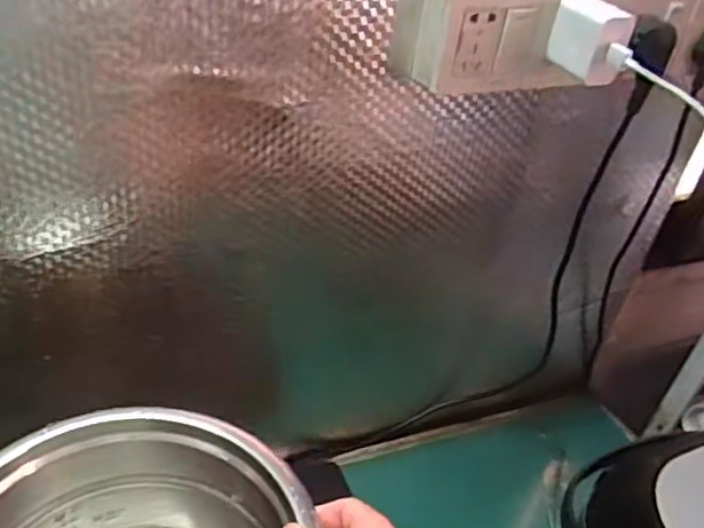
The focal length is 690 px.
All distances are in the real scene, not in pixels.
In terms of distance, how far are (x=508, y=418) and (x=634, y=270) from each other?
0.920 ft

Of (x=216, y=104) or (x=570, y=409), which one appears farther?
(x=570, y=409)

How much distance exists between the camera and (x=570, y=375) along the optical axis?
1.07m

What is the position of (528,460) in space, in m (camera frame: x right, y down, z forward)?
(0.250, 0.281, 0.986)

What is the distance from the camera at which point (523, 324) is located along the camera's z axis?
2.824 feet

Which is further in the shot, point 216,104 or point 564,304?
point 564,304

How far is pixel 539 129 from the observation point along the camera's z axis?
73.4cm

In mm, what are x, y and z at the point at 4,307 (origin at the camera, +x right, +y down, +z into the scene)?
(-308, 38, 590)

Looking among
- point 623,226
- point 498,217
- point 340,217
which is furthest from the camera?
point 623,226

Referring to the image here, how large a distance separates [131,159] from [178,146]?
0.04 metres

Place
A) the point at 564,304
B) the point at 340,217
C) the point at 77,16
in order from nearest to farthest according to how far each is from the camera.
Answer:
the point at 77,16, the point at 340,217, the point at 564,304

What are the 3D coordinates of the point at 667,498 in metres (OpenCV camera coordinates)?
(0.256, 0.191, 0.568)

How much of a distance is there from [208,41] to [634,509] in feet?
1.69

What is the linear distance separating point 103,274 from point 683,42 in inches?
23.10

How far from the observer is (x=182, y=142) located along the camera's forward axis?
569 mm

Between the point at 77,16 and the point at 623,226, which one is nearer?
the point at 77,16

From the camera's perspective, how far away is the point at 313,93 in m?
0.59

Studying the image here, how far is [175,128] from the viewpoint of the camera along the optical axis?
56.0 cm

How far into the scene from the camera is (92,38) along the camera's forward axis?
49.3 centimetres

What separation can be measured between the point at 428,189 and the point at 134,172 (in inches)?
11.84

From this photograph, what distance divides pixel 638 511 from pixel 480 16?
16.85 inches

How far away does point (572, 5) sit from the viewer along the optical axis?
58.4cm

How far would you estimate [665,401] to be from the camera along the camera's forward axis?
3.508 feet
